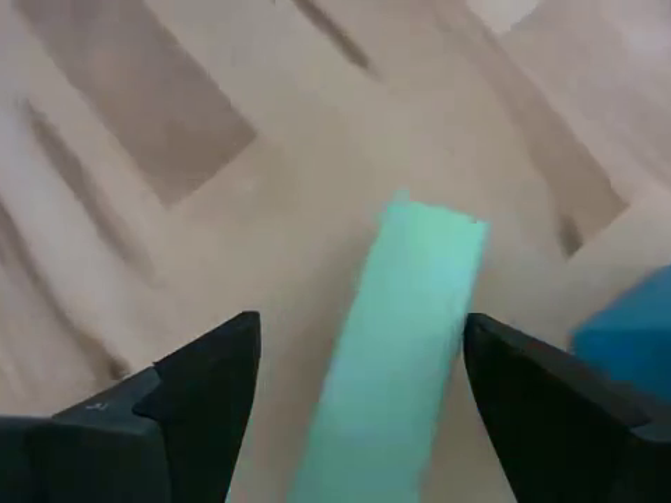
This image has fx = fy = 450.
Query: Let me check the distance from the surface at (x=566, y=384) to the surface at (x=74, y=301).
Result: 6.4 inches
Query: What distance separates the surface at (x=74, y=301) from the camera?
Result: 6.5 inches
Query: what depth is the surface at (x=566, y=384) at
Result: 2.7 inches
Query: The surface at (x=372, y=294) vs the surface at (x=319, y=127): is the first one nearer the camera? Return a boolean.
Result: true
